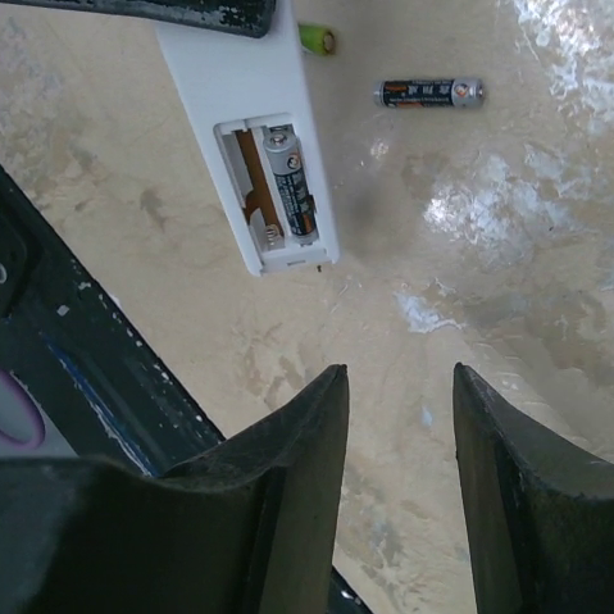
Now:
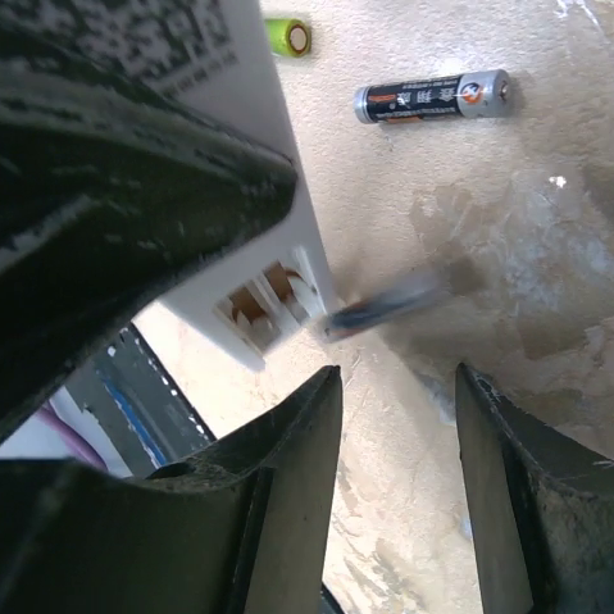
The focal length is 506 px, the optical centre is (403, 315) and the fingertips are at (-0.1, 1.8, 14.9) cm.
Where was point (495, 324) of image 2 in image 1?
[459, 250]
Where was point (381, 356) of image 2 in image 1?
[365, 284]
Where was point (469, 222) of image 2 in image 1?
[446, 178]
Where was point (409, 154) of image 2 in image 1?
[407, 131]
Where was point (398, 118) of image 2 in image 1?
[405, 103]
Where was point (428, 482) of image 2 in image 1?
[396, 384]
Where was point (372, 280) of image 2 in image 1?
[366, 222]
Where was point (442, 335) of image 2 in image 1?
[418, 261]
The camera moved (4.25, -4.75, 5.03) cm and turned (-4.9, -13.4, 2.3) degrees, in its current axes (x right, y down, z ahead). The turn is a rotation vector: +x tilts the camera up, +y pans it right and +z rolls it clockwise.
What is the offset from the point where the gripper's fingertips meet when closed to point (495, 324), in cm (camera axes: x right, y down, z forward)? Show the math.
Match in image 1: (459, 250)
Lens distortion: small
Corrected for the turn = (459, 250) rotated by (4.9, 13.4, -2.3) degrees = (582, 195)
Disparity in y = 195 - 324 = -129 px
Pixels from centre = 195 - 315 = -120 px
Depth = (focal length * move down - pixels from centre * move ahead) / disparity = (506 * (-4.75) - (-120) * 5.03) / (-129) = (-2403.5 - (-603.6)) / (-129) = -1799.9 / (-129) = 14.0 cm
Right of the camera = (x - centre x) * depth / focal length = (495 - 403) * 14.0 / 506 = 2.5 cm
Down from the camera = (y - centre y) * depth / focal length = (324 - 315) * 14.0 / 506 = 0.2 cm
From the fingertips = (right, down, depth) - fingertips = (2.5, 0.2, 14.0) - (-0.1, 1.8, 14.9) = (2.6, -1.6, -0.9) cm
Between the fingers? maybe
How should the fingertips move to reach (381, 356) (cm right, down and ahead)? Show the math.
Match in image 1: (365, 284)
Lens distortion: small
Corrected for the turn = (365, 284) rotated by (4.9, 13.4, -2.3) degrees = (482, 239)
Disparity in y = 239 - 356 = -117 px
Pixels from centre = 239 - 315 = -76 px
Depth = (focal length * move down - pixels from centre * move ahead) / disparity = (506 * (-4.75) - (-76) * 5.03) / (-117) = (-2403.5 - (-382.28)) / (-117) = -2021.22 / (-117) = 17.3 cm
Right of the camera = (x - centre x) * depth / focal length = (381 - 403) * 17.3 / 506 = -0.8 cm
Down from the camera = (y - centre y) * depth / focal length = (356 - 315) * 17.3 / 506 = 1.4 cm
From the fingertips = (right, down, depth) - fingertips = (-0.8, 1.4, 17.3) - (-0.1, 1.8, 14.9) = (-0.7, -0.4, 2.4) cm
Between the fingers? no
